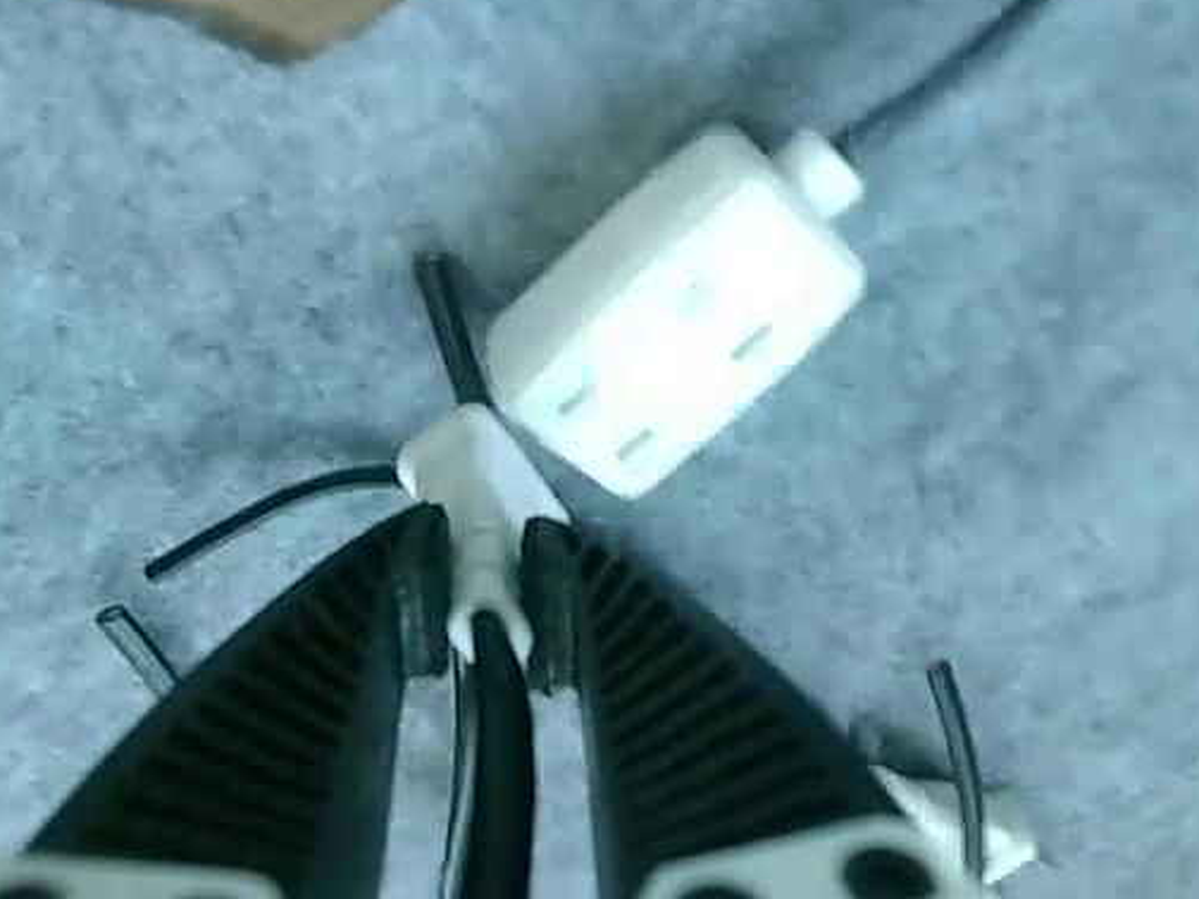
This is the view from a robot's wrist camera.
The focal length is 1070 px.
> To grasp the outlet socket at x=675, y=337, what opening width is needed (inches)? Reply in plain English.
The outlet socket at x=675, y=337 is roughly 1.4 in across.
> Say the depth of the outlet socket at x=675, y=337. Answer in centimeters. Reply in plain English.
From the viewpoint of this photo, the outlet socket at x=675, y=337 is 15.2 cm away.
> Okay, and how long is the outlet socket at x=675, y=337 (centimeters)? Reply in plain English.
At full length, the outlet socket at x=675, y=337 measures close to 5.9 cm.
